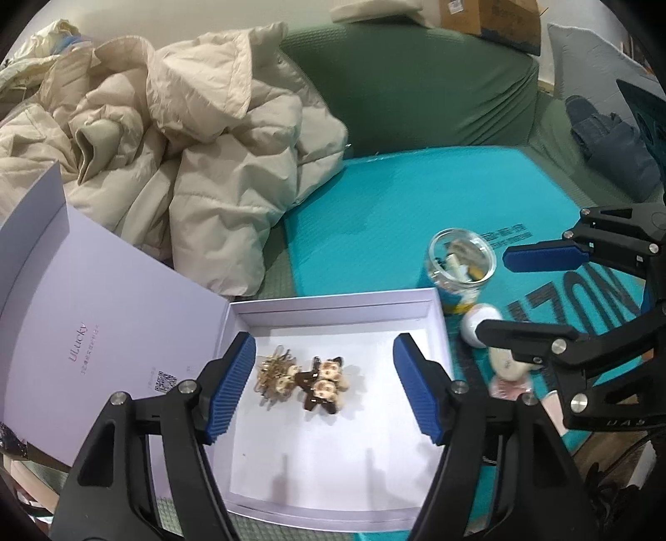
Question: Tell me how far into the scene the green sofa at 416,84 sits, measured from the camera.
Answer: Somewhere near 440 millimeters.

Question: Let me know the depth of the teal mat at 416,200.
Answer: Approximately 412 millimeters.

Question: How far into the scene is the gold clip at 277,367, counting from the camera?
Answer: Approximately 231 millimeters.

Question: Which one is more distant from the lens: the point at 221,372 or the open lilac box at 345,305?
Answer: The farther one is the open lilac box at 345,305.

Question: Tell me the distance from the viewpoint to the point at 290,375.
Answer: I'd say 227 millimeters.

